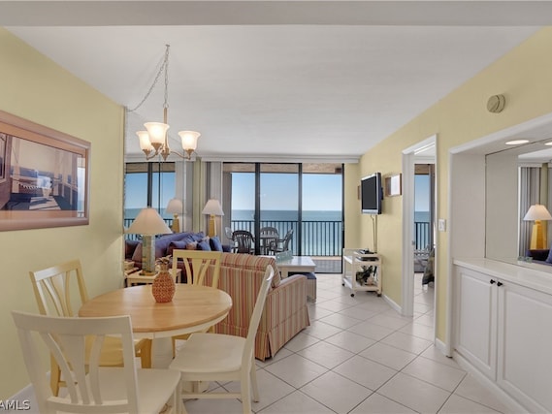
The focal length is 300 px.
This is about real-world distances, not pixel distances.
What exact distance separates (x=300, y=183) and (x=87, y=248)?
183 inches

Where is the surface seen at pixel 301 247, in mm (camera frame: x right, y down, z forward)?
(574, 932, 6892)

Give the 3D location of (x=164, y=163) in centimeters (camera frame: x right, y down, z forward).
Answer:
(-168, -66, 450)

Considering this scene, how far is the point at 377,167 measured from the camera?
511 centimetres

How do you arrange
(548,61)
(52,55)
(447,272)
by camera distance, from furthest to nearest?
(447,272) > (52,55) > (548,61)

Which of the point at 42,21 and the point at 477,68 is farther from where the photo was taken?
the point at 477,68

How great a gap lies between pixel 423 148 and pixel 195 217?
4.49m

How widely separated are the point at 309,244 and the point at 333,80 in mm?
5597

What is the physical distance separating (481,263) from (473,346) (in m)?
0.68

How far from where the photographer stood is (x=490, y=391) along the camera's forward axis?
2.24 m

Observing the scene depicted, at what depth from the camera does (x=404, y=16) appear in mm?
1301

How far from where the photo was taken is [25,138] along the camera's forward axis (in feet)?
6.63

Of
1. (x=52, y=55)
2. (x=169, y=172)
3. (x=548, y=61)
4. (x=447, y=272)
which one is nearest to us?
(x=548, y=61)

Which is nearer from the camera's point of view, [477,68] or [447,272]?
[477,68]

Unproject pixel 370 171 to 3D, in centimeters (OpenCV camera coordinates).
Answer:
(174, -66, 559)

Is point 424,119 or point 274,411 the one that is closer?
point 274,411

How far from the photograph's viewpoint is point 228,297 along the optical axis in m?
1.99

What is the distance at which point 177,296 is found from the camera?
2.02 metres

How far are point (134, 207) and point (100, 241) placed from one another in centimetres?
70

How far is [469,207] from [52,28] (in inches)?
135

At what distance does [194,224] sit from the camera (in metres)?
6.27

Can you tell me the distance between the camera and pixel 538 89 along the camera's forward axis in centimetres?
187

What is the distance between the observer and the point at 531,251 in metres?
2.36
